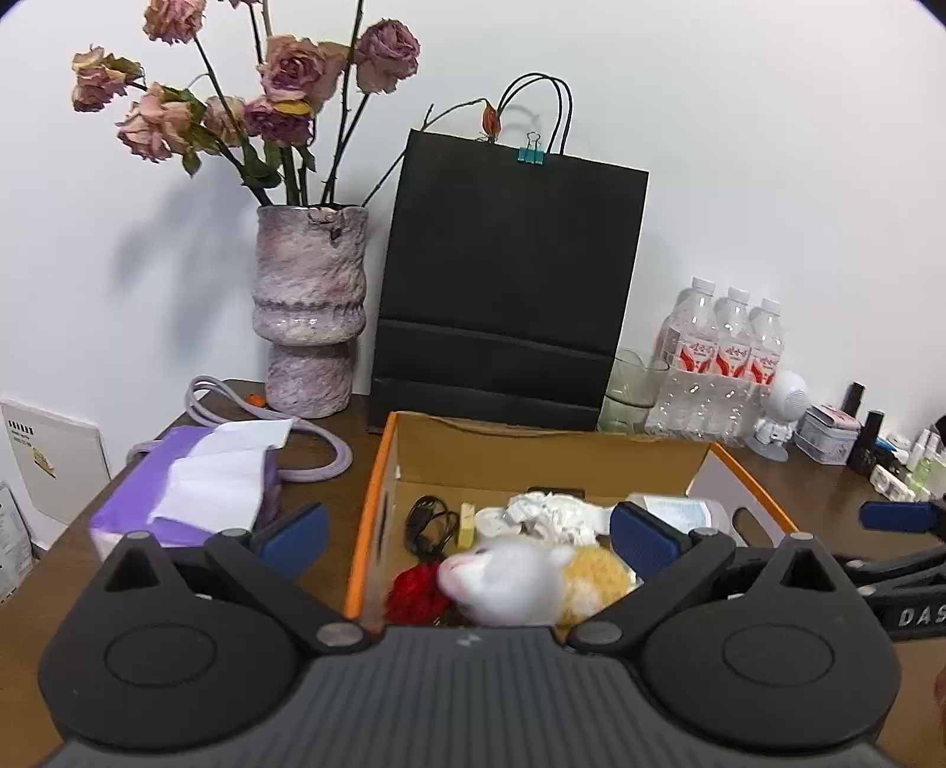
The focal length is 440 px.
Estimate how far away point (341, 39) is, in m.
0.41
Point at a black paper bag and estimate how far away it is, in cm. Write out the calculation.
Position in the image: (510, 260)
Opposite edges: (384, 277), (622, 316)
Span in the image = √((622 - 384)² + (316 - 277)²) = 241 px
True span ≈ 25.1 cm
Distance from the camera = focal length · true span / span in the image = 440 · 25.1 / 241 = 45.8 cm
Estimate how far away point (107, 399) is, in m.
0.61
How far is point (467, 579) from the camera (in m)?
0.20
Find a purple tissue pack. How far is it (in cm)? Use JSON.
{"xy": [126, 510], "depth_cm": 20.9}
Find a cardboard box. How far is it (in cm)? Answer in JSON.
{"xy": [454, 459], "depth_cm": 40.5}
